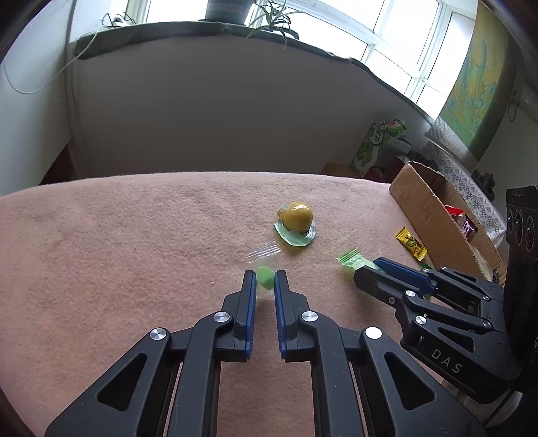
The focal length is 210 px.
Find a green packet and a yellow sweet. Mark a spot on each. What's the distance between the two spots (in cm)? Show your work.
Green packet: pixel (352, 260), depth ≈ 16.0 cm
Yellow sweet: pixel (298, 216), depth ≈ 17.1 cm
Gap across the image ≈ 5.8 cm
Depth gap = 17.1 - 16.0 = 1.1 cm
Total distance = sqrt(gap across the image^2 + depth gap^2) = sqrt(5.8^2 + 1.1^2) = 5.9 cm
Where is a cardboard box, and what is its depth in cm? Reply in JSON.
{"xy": [421, 190], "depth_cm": 22.1}
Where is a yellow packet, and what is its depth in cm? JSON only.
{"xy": [404, 235], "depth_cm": 21.6}
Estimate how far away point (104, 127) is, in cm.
41.4
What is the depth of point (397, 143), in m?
0.677
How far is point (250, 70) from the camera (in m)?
0.451
